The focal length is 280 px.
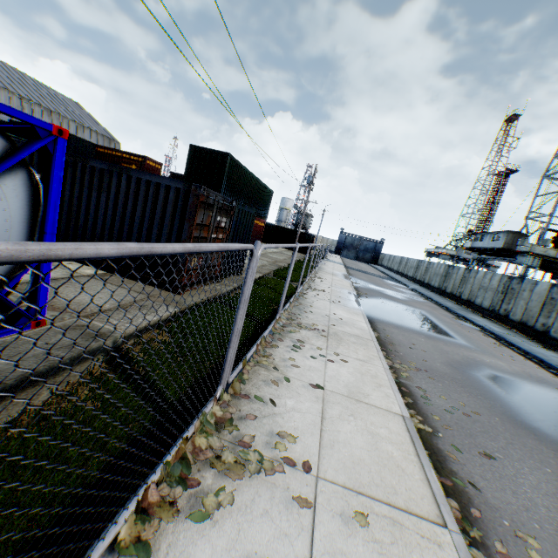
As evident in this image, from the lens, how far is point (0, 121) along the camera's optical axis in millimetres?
26609

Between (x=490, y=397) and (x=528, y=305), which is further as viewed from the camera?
(x=528, y=305)

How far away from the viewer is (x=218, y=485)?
2605 millimetres

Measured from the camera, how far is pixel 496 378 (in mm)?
8328

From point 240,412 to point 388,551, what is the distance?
201 centimetres

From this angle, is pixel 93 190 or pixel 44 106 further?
pixel 44 106

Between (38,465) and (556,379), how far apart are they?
566 inches

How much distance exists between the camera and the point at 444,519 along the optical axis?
287cm

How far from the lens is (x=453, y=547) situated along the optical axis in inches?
102

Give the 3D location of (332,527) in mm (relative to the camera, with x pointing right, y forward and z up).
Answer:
(478, 2488, -2220)

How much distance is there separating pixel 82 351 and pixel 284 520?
3.58 meters

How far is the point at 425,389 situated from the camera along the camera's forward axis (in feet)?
20.7

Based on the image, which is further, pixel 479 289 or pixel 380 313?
pixel 479 289

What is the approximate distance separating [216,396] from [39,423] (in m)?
2.21

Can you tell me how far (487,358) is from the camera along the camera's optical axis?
10.3 meters

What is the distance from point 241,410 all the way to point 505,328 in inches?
825

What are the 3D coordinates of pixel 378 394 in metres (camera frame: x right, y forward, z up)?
(1.83, 5.11, -2.11)

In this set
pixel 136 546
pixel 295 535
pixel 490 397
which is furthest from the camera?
pixel 490 397

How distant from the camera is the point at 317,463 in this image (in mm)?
3164

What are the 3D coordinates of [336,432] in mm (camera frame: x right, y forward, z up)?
(770, 3760, -2074)

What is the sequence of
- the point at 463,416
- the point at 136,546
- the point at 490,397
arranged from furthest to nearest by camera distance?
the point at 490,397
the point at 463,416
the point at 136,546

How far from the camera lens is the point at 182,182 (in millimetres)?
7344

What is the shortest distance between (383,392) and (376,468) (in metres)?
2.06
